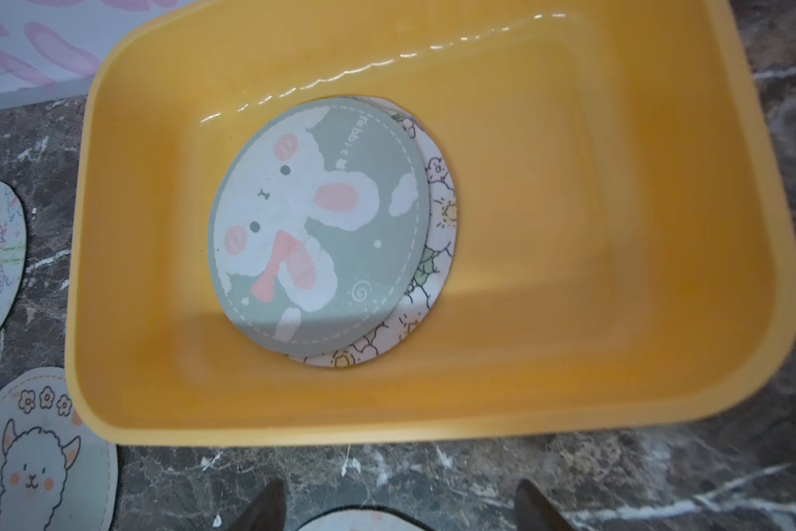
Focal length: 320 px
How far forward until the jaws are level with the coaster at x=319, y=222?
Around 15.2 centimeters.
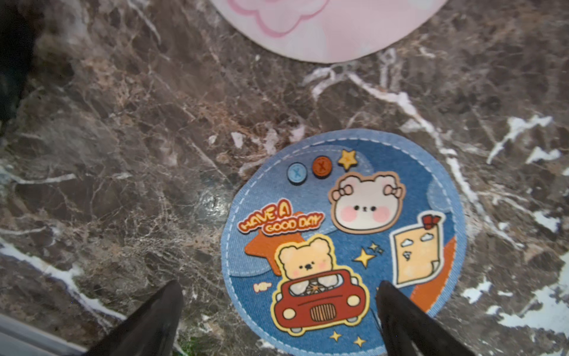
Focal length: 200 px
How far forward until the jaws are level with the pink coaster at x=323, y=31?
Around 7.9 centimeters.
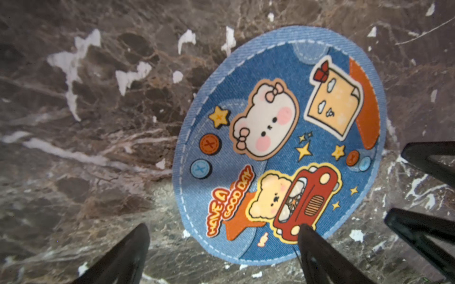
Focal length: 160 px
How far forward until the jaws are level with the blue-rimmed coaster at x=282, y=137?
Around 4.3 centimeters.
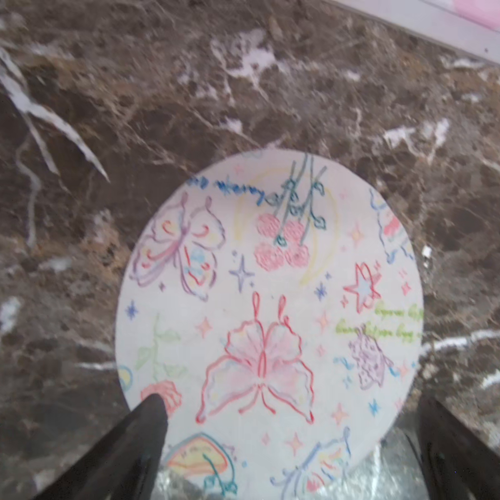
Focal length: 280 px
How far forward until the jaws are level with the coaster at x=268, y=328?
Around 5.7 centimeters.
